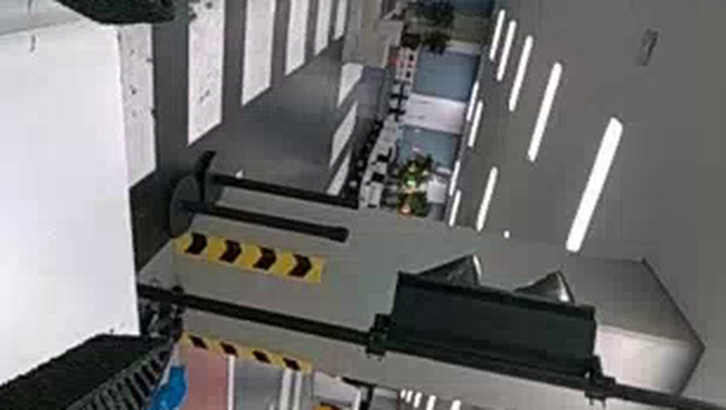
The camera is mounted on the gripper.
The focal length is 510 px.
So how far away from us is point (368,364) in this picture, in cm? No need to be exact.
Answer:
approx. 285 cm
I need to know if point (672,168) is closer than 100 cm to the camera. Yes or no?
Answer:
no
what is the distance from camera to point (635,300) minus the distance to point (163,156)
I need it in cm. No need to be exact.
Answer:
approx. 37 cm
does point (340,312) sit further than 500 cm away from the lens
Yes or no?
Answer:
no
Tell me if point (595,225) is farther away than point (531,260). Yes or no?
Answer:
yes
Measure the straight-line distance from point (595,225) to point (368,364). I need it in cm. No need to be exact.
Answer:
approx. 235 cm
